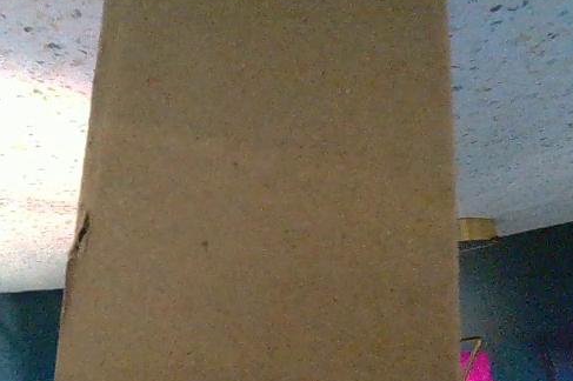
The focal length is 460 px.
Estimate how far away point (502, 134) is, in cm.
19.3
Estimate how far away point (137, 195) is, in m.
0.06
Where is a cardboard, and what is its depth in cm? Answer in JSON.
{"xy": [257, 358], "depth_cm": 5.2}
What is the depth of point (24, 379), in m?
0.78
